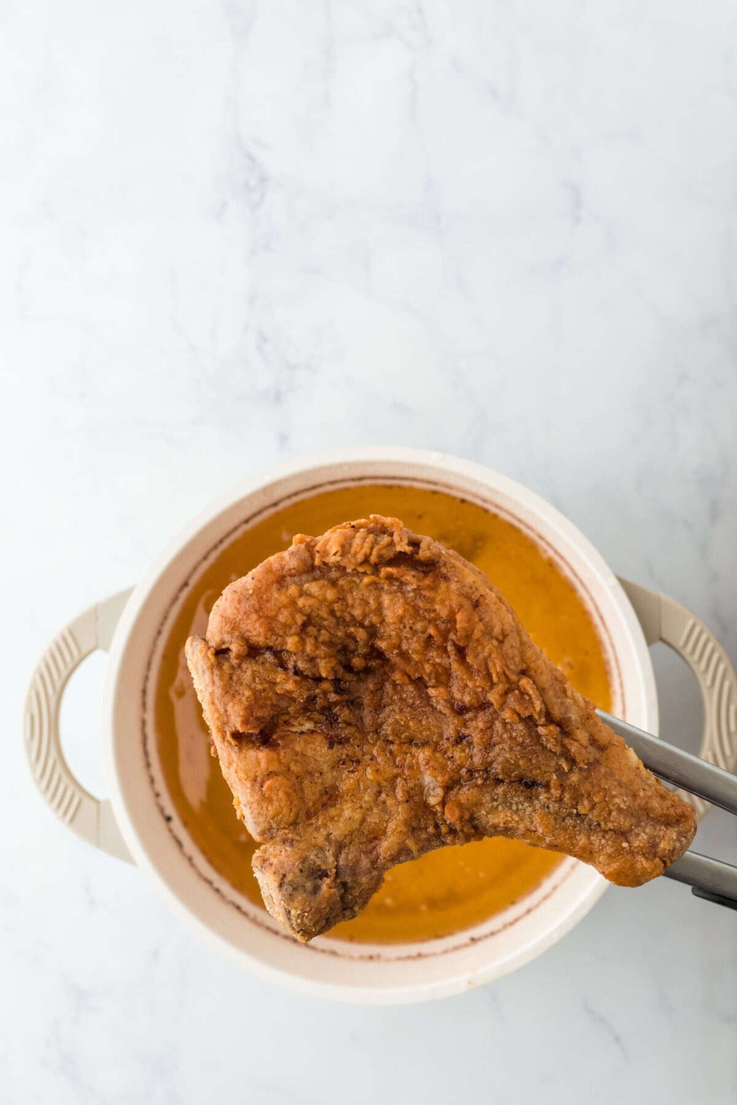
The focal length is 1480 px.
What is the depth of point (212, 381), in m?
0.724
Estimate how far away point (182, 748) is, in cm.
67.2
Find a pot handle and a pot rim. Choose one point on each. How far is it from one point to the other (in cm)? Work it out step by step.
Pot handle: pixel (48, 727), depth ≈ 66.3 cm
Pot rim: pixel (315, 468), depth ≈ 63.6 cm
Difference across the image ≈ 16.6 cm
Depth difference = 66.3 - 63.6 = 2.7 cm
Total distance = sqrt(difference across the image^2 + depth difference^2) = sqrt(16.6^2 + 2.7^2) = 16.8 cm
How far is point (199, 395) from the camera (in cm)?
72.4
